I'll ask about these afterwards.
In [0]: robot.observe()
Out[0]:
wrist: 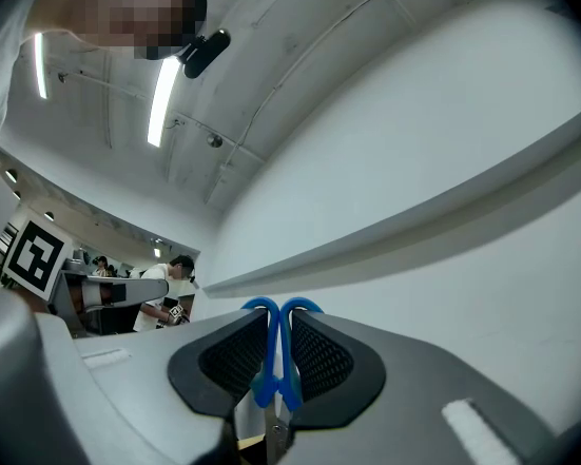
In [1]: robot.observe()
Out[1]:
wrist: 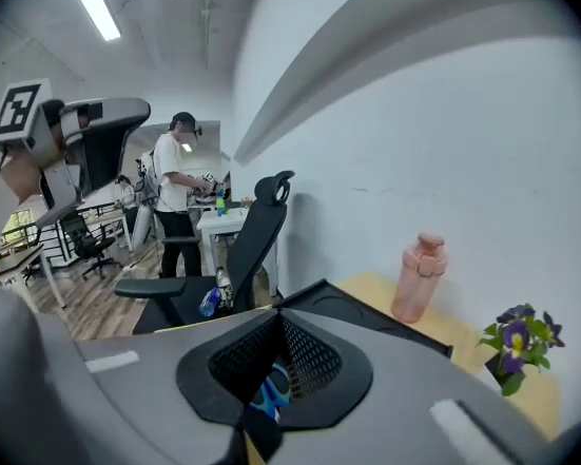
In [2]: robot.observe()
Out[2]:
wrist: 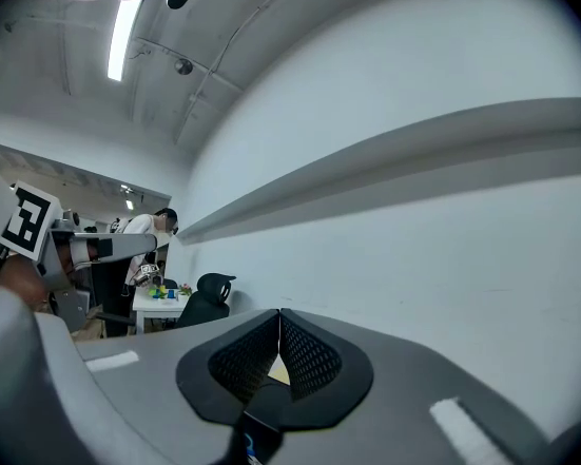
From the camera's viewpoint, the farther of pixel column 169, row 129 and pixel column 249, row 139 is pixel column 169, row 129.
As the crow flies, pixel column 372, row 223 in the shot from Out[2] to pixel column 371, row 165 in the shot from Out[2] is 0.20 metres.
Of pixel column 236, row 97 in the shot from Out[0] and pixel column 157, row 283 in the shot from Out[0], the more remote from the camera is pixel column 236, row 97 in the shot from Out[0].
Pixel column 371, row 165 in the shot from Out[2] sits 0.51 metres from the camera.
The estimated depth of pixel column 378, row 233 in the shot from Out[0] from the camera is 0.59 metres.
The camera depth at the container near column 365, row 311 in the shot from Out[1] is 0.23 metres.
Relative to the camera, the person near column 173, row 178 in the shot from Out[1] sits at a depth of 0.94 metres.
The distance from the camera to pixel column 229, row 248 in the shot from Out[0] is 1.82 metres.
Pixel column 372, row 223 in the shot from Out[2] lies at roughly 0.51 metres from the camera.
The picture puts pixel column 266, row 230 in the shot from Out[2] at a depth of 0.87 metres.
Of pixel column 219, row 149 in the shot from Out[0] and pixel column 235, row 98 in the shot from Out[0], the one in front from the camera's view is pixel column 235, row 98 in the shot from Out[0].
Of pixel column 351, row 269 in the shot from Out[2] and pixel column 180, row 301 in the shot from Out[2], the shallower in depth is pixel column 351, row 269 in the shot from Out[2].
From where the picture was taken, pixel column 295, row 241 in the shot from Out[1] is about 1.02 metres away.
